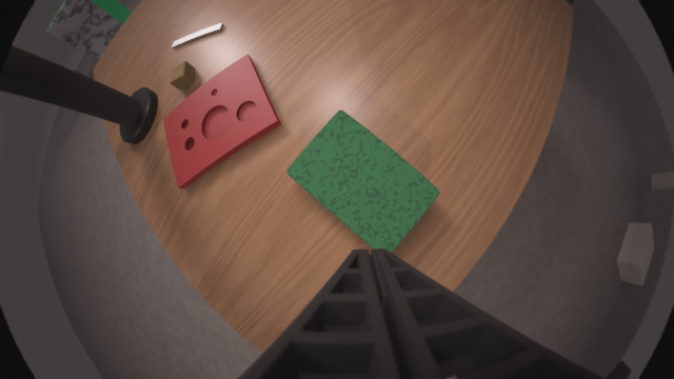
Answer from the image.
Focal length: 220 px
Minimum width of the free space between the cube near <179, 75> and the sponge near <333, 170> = 199 mm
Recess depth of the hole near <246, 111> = 5 mm
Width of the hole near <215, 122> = 40 mm
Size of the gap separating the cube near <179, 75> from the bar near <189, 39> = 62 mm
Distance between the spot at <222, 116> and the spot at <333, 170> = 146 mm
